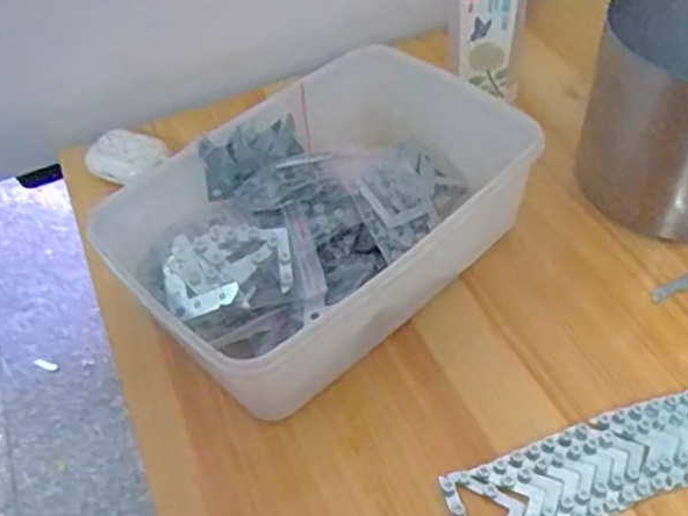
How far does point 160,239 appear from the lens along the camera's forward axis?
48.2cm

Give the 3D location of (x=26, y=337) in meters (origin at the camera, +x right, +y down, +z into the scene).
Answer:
(-0.650, 0.164, 1.463)

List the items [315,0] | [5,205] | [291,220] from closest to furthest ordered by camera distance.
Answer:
[291,220] < [315,0] < [5,205]

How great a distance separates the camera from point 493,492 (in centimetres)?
38.1

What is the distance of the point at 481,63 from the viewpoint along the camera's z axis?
0.579 m

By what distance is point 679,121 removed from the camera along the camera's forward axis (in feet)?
1.524

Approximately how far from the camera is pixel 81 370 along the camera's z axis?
1.391 meters

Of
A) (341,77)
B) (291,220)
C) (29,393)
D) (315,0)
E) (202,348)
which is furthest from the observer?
(29,393)

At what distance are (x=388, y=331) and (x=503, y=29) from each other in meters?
0.269

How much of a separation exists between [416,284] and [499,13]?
0.247 metres

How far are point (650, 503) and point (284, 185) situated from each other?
0.286 m

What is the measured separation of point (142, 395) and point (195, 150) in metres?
0.161

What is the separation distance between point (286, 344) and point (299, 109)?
8.00 inches

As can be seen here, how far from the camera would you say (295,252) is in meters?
0.443

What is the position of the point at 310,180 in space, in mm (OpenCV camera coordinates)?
(-22, -50, 467)

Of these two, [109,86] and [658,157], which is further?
[109,86]

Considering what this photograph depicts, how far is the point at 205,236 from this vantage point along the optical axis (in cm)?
45.2

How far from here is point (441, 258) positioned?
431 mm

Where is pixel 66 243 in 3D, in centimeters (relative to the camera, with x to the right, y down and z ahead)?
(-67.2, -3.4, 174.2)

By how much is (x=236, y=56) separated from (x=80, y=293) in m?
1.068

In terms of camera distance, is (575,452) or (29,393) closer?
(575,452)

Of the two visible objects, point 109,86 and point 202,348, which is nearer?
point 202,348

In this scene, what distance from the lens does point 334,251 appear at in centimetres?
45.7
